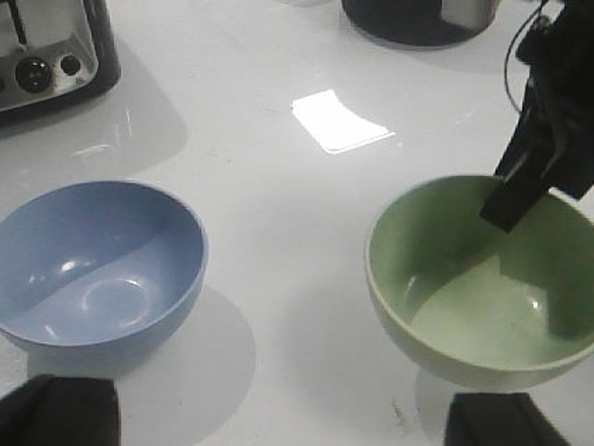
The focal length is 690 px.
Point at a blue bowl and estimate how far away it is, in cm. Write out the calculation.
Location: (90, 268)
Edge pixels: (8, 338), (184, 205)
Apparent size = √((184 − 8)² + (338 − 205)²) = 221 px
Physical size ≈ 13.1 cm
Depth = focal length × physical size ÷ apparent size = 690 × 13.1 ÷ 221 = 40.9 cm
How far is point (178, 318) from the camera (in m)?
0.383
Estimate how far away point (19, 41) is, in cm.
51.8
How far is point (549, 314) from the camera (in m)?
0.397
